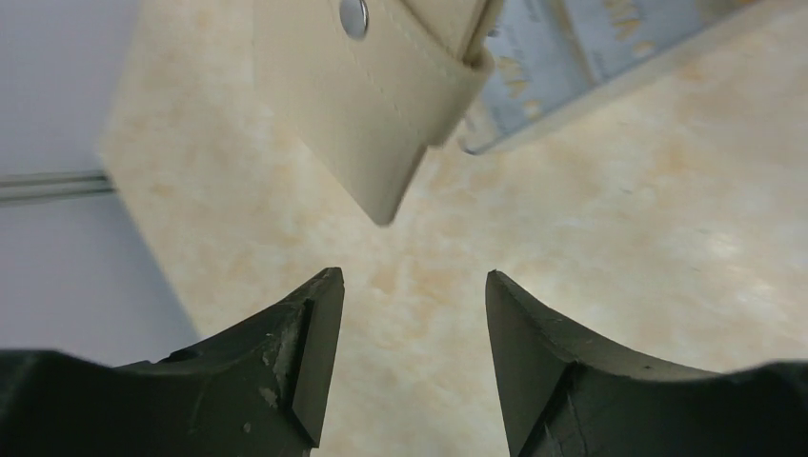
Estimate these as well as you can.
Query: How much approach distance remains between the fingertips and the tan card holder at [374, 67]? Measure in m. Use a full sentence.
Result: In the pointing direction, the distance still to close between the jaws and the tan card holder at [374, 67] is 0.009 m.
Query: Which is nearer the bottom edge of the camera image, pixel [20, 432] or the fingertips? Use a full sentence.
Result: Pixel [20, 432] is nearer the bottom of the camera image than the fingertips.
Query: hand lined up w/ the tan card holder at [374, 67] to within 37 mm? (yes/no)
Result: no
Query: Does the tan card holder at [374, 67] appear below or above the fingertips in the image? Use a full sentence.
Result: In the image, the tan card holder at [374, 67] is above the fingertips.
